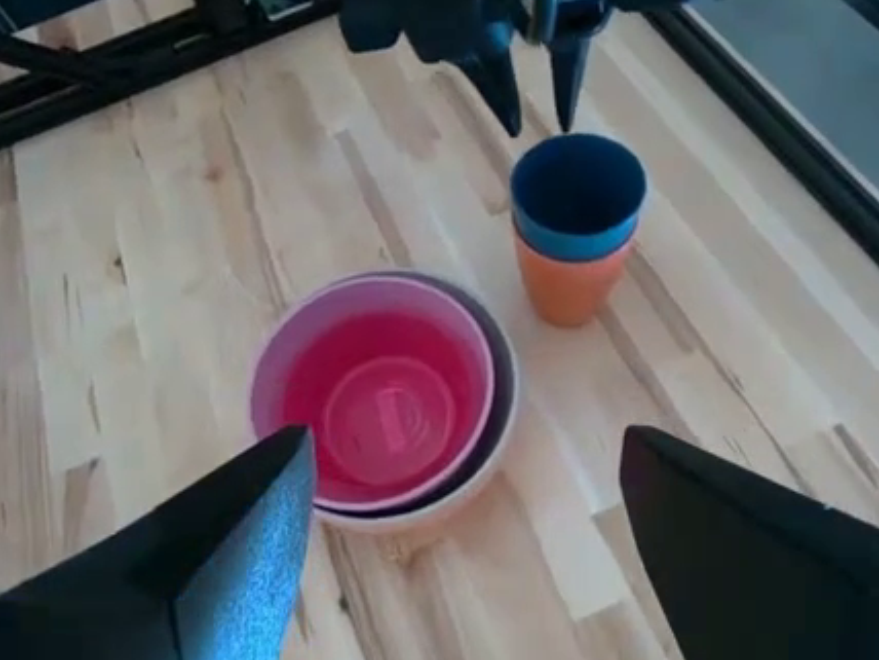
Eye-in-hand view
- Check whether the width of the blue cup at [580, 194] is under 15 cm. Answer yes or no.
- yes
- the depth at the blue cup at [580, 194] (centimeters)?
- ~43.1 cm
